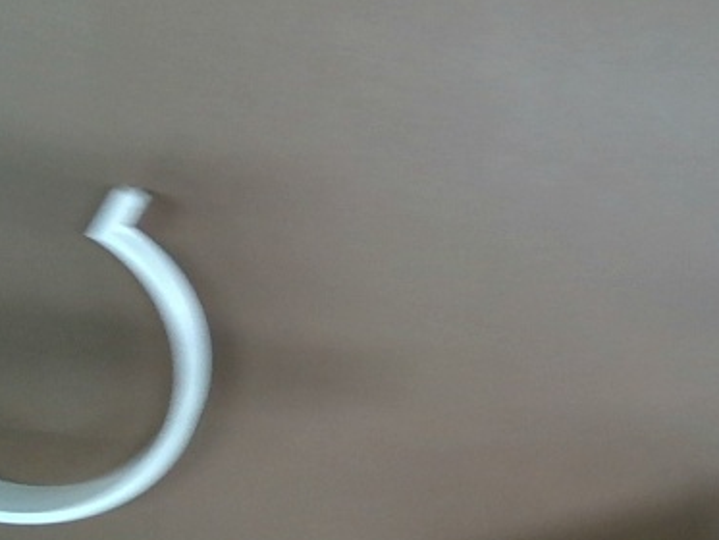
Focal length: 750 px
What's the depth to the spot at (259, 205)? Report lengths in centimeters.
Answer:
36.4 centimeters
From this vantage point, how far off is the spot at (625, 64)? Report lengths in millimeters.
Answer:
361 millimeters
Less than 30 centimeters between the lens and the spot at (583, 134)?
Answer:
nope
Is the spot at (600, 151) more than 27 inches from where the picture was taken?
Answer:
nope
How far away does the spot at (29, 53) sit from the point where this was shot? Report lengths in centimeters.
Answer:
34.5 centimeters
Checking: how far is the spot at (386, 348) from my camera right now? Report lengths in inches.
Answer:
15.0 inches
